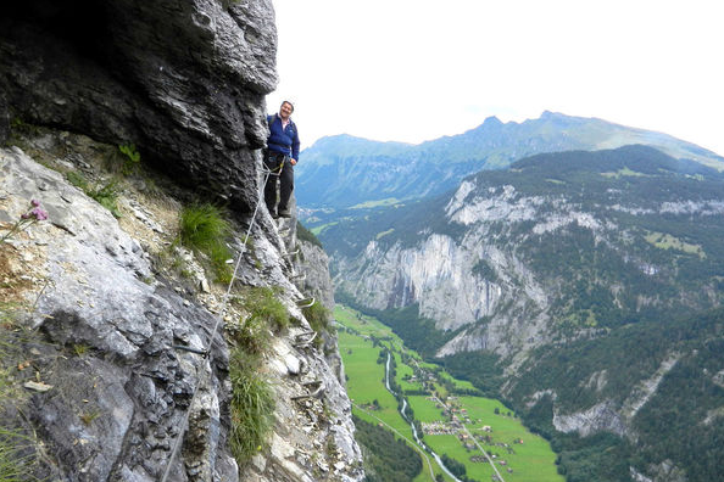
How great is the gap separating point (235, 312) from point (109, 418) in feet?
13.3

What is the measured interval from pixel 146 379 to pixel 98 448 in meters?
1.05

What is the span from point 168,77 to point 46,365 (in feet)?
19.6

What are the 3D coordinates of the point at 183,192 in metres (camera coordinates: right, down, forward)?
(-3.96, -1.06, 8.69)

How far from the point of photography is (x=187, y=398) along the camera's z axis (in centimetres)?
496

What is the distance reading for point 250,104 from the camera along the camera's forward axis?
9.12 m

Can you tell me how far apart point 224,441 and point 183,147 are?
5.74 m

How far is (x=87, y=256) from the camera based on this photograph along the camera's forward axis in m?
4.79

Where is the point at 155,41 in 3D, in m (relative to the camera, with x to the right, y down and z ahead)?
(-3.79, -3.63, 7.21)

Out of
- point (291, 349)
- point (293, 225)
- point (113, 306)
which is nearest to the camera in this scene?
point (113, 306)

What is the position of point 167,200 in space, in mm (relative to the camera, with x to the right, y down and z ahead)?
(-4072, -847, 8218)

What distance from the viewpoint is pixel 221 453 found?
5.25m

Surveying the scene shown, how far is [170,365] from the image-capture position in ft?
16.1

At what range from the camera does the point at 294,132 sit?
11.8 meters

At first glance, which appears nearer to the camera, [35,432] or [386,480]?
[35,432]

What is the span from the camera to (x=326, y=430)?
8.14 metres

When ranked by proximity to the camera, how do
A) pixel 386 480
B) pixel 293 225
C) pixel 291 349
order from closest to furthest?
1. pixel 291 349
2. pixel 293 225
3. pixel 386 480

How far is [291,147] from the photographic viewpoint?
465 inches

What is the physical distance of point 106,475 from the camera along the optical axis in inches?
139

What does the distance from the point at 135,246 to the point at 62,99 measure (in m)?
3.22

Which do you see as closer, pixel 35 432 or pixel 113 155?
pixel 35 432

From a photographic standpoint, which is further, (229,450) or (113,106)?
(113,106)

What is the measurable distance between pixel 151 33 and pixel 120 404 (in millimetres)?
6345
